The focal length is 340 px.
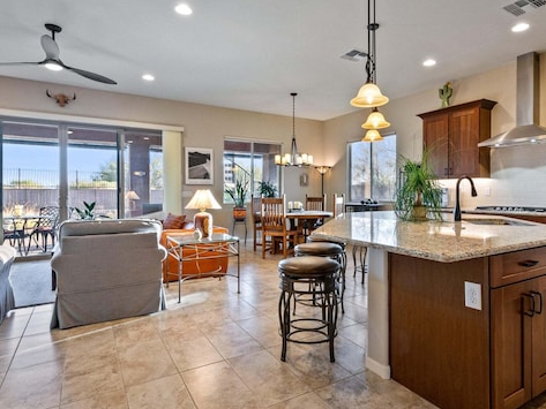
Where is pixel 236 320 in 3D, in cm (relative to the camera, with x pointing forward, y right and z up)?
(309, -32, -103)

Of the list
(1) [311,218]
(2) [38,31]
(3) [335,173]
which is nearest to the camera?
(2) [38,31]

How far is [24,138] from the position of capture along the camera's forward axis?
6.01 metres

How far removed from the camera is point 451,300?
1.64m

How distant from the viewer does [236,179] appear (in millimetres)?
7627

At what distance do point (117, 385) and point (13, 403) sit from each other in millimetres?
505

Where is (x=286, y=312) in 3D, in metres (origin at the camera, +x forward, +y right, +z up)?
(2.36, 0.10, -0.74)

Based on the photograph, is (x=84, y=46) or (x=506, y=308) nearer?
(x=506, y=308)

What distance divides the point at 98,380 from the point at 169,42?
3612mm

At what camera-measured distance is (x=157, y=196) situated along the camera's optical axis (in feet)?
22.6

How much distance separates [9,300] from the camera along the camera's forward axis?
137 inches

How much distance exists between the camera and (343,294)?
337 cm

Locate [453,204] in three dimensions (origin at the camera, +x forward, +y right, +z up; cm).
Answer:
(534, 292, 0)

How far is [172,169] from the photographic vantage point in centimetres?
688

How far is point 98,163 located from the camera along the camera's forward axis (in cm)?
649

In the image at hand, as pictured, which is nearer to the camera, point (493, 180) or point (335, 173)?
point (493, 180)

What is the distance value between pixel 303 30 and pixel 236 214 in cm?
420

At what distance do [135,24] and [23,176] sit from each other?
3797mm

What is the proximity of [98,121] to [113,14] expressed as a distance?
314cm

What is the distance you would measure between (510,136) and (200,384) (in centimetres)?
431

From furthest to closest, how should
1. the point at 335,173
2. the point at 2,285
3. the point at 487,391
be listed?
1. the point at 335,173
2. the point at 2,285
3. the point at 487,391

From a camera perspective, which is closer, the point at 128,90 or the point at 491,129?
the point at 491,129

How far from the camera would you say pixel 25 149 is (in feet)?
19.7
